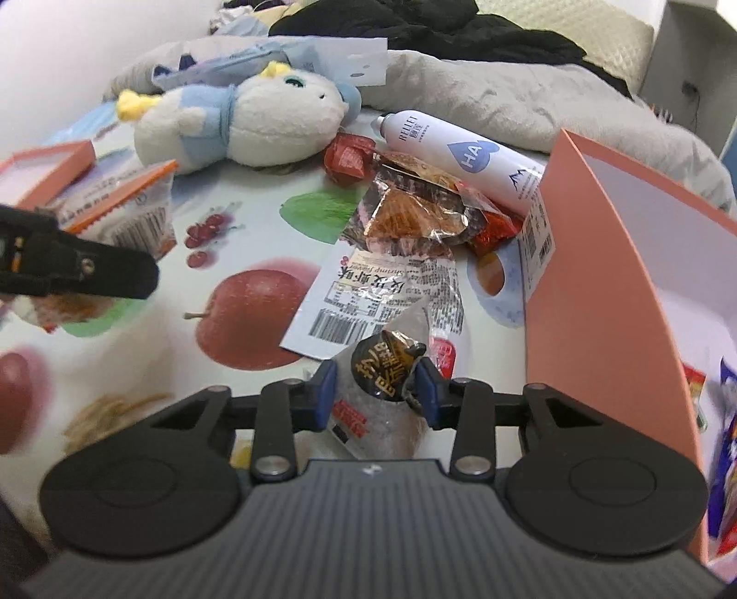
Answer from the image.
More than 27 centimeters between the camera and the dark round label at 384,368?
no
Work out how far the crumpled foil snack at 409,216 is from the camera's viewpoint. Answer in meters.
0.266 meters
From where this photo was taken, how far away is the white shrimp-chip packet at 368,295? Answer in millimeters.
240 millimeters
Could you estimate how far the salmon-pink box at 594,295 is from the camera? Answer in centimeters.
14.0 centimeters
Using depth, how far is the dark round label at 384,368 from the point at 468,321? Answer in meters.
0.115 meters
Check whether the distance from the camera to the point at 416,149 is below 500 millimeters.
yes
